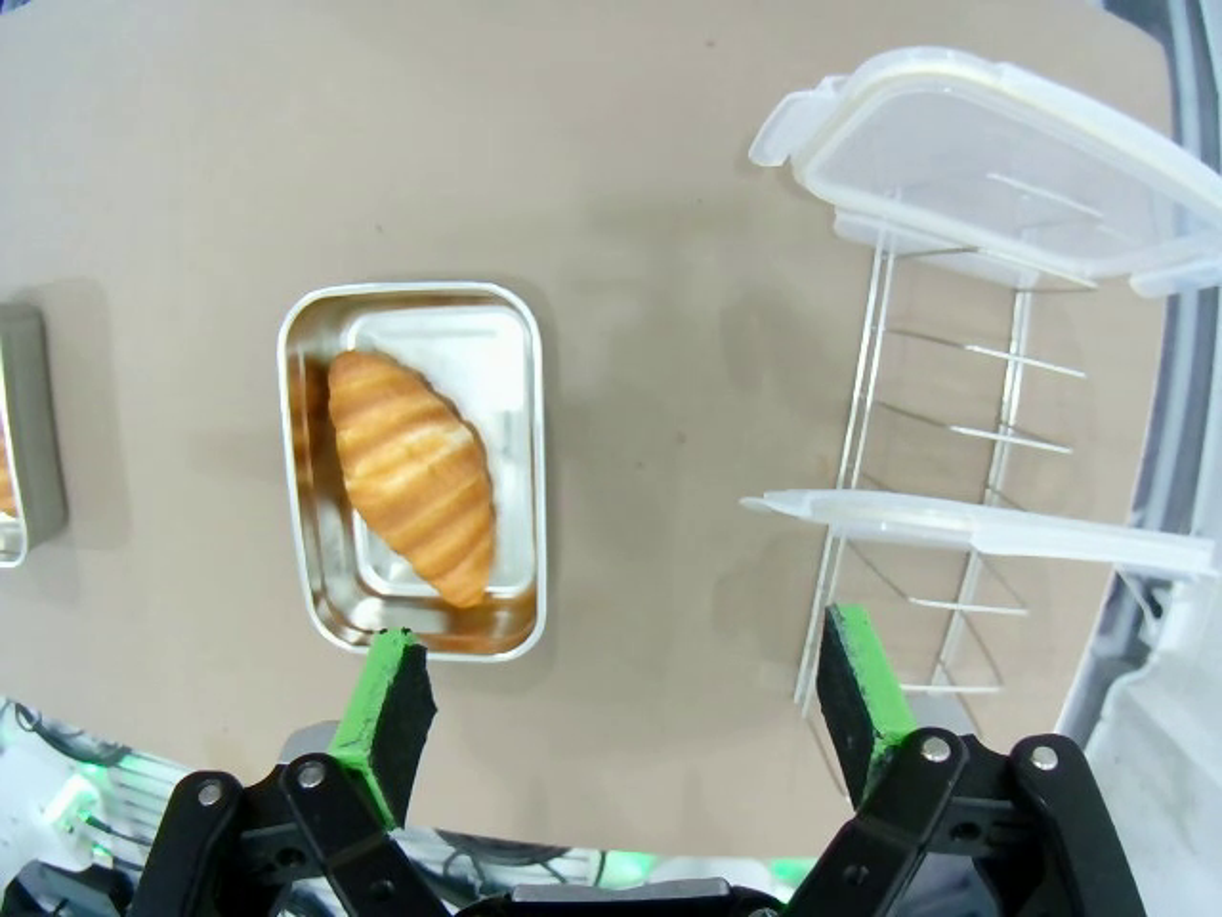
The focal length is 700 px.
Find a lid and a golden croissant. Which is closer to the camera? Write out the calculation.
Lid: at (948, 148), depth ≈ 22.1 cm
Golden croissant: at (413, 463), depth ≈ 32.7 cm
Depths: 22.1 < 32.7
Closer to the camera: lid
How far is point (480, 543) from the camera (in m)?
0.36
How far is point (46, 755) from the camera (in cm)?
60.2
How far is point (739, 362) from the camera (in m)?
0.35
